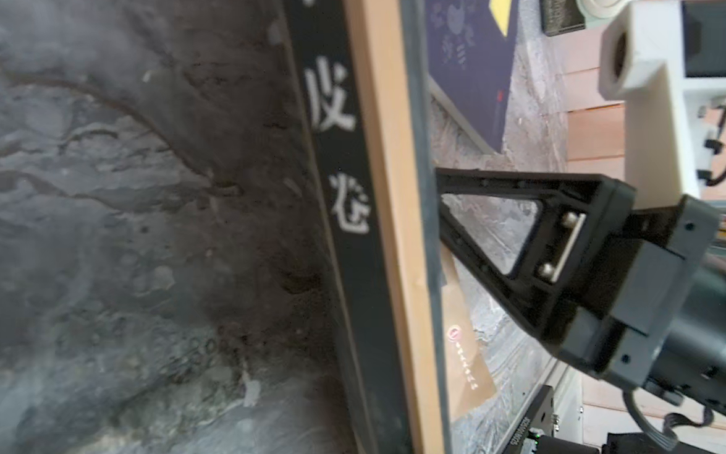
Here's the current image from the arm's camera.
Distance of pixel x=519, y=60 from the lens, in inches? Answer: Pixel x=519, y=60 sits about 13.5 in away.
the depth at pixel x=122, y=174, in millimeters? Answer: It's roughly 111 mm from the lens.
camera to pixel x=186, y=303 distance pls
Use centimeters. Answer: The depth is 12.2 cm.
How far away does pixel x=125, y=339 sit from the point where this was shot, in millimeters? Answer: That's 110 mm.
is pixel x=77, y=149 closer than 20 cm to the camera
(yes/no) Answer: Yes
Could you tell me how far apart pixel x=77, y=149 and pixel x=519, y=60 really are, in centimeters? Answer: Around 33.0 cm.
